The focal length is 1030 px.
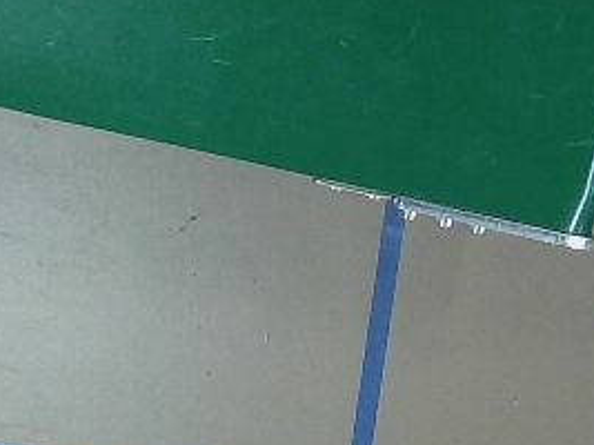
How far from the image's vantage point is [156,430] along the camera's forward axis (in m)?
0.51

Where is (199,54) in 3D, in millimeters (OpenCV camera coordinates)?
(-38, -65, 406)

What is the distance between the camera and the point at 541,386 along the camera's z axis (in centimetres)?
49.3

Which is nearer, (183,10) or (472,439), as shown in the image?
(183,10)

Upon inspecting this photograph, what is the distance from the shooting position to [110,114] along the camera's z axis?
1.360 feet

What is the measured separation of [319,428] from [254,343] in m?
0.05

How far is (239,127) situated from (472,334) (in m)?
0.16

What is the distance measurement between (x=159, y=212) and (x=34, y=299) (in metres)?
0.07

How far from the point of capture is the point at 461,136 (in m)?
0.40

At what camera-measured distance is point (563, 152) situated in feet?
1.32

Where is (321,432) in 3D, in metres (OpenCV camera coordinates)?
(0.012, 0.103, 0.507)

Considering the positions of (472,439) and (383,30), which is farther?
(472,439)

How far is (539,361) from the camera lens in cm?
49.1

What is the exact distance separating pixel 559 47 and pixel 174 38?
0.489 ft

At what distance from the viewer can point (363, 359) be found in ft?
1.64

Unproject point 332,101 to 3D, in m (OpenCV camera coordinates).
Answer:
(0.014, -0.047, 0.405)

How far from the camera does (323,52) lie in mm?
402

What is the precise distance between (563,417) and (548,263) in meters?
0.08

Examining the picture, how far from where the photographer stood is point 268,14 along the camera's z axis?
1.315 ft

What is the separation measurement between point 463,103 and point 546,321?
139mm

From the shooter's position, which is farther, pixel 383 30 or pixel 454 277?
pixel 454 277
